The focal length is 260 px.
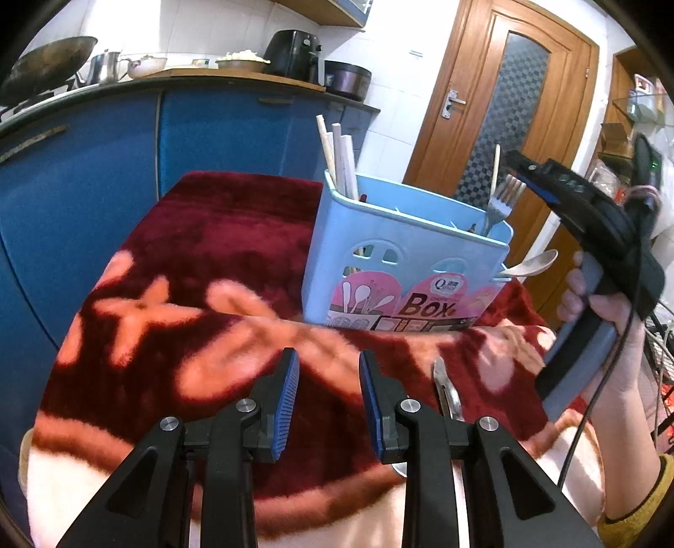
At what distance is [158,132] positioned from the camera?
0.37 meters

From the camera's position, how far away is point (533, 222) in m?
1.11

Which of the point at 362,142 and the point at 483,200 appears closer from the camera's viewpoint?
the point at 483,200

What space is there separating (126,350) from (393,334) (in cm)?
21.2

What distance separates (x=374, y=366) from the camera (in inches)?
4.20

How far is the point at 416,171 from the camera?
4.325 feet

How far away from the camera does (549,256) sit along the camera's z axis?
175 millimetres

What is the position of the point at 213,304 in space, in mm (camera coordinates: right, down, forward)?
(-104, 14, 214)

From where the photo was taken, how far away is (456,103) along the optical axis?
100.3 cm

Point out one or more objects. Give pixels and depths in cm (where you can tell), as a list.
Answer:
- single wooden stick (496, 173)
- blue utensil box (405, 257): 16.7 cm
- metal utensil (447, 392): 17.2 cm
- fork (501, 202)
- pale spoon (533, 264): 19.0 cm

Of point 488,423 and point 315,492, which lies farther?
point 315,492

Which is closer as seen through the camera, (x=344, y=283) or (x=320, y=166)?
(x=344, y=283)

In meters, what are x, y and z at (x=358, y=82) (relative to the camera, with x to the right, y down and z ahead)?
(0.136, -1.039, 1.004)

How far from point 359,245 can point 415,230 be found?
0.04 meters

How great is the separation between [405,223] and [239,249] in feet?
0.57

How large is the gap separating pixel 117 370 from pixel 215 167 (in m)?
0.60

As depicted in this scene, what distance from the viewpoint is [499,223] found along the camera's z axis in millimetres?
221

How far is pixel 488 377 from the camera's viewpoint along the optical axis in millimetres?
198
